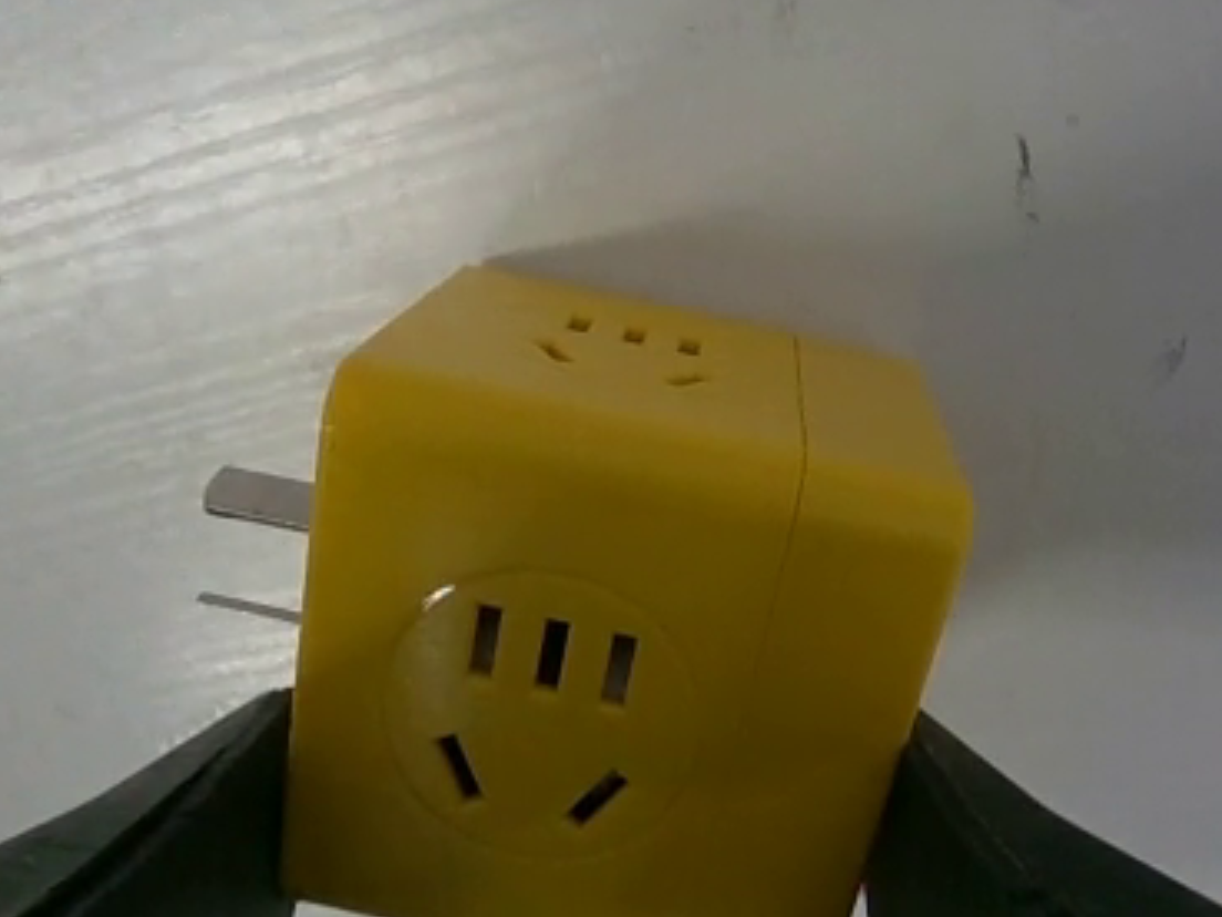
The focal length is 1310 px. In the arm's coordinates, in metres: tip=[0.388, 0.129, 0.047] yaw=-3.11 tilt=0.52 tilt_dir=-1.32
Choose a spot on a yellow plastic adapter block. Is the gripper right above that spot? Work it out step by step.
Yellow plastic adapter block: pixel (635, 553)
Going straight down, the gripper lands at: (581, 726)
Error right in the picture ≈ 0.009 m
Error up in the picture ≈ 0.030 m
Picture right, in the arm's axes = (cos(yaw), sin(yaw)) = (cos(-3.11), sin(-3.11)) = (-1.000, -0.032)
Picture up, in the arm's axes = (-sin(yaw), cos(yaw)) = (0.032, -1.000)
Move = error right × picture right + error up × picture up = 0.009 × (-1.000, -0.032) + 0.030 × (0.032, -1.000) = (-0.008, -0.030) m
Target = tip + move = (0.388, 0.129) + (-0.008, -0.030) = (0.380, 0.099) m
Distance to move = √((-0.008)² + (-0.030)²) = 0.031 m
Lined up (within 0.02 m)? 0.031 ≥ 0.02, so no
